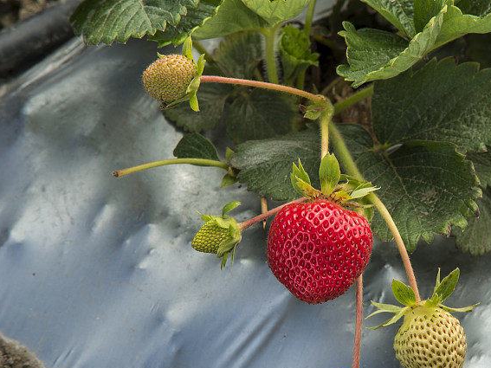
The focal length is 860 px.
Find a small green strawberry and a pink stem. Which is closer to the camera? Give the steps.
Small green strawberry: pixel (429, 336), depth ≈ 26.6 cm
Pink stem: pixel (263, 86), depth ≈ 29.4 cm
Compare the depths: 26.6 < 29.4
Closer: small green strawberry
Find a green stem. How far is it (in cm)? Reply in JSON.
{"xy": [376, 203], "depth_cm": 29.1}
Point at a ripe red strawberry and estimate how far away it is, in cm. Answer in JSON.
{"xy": [318, 248], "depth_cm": 26.5}
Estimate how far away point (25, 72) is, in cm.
39.0
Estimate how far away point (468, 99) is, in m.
0.32
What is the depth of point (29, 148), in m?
0.36
